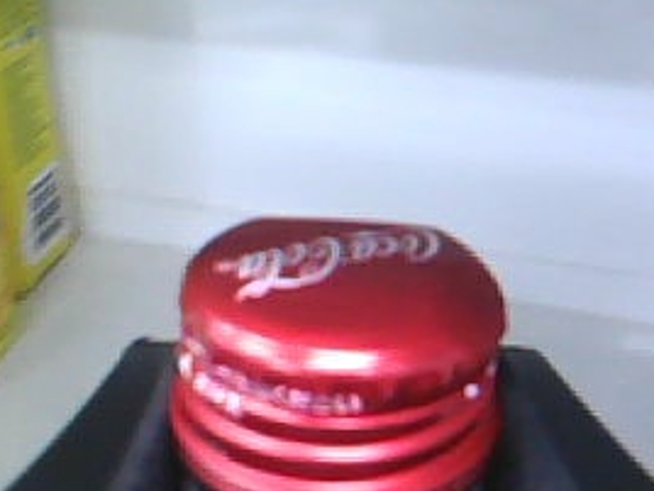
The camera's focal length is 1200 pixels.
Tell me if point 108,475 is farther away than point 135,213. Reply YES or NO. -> NO
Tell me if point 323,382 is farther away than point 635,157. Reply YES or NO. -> NO
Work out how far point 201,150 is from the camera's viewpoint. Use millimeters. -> 458
